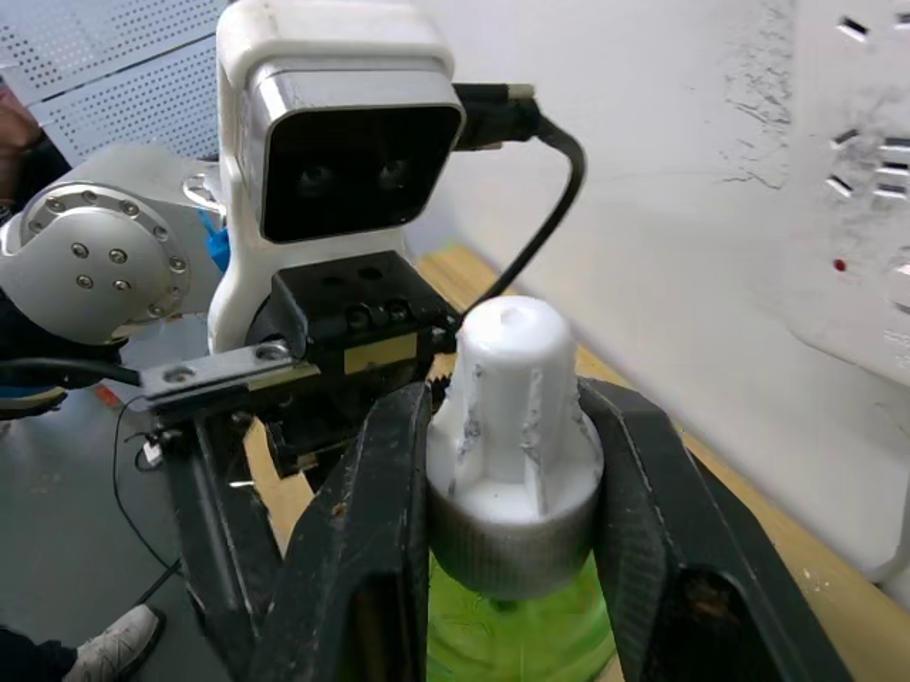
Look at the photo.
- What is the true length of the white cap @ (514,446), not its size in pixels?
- About 4.2 cm.
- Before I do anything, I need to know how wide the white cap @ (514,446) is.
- Around 2.4 cm across.
